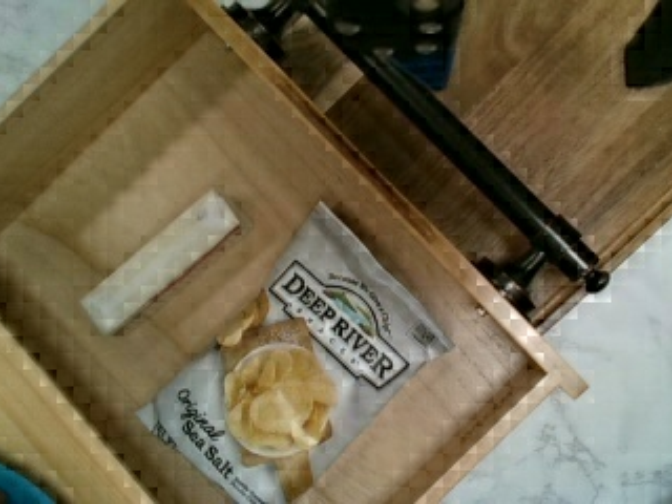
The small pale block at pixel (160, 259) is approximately 3.0 cm in width.
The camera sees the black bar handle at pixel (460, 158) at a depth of 39.2 cm.
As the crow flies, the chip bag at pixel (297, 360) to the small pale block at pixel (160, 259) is 11.1 cm.
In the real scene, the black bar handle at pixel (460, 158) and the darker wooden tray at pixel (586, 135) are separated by 11.6 cm, point to point.
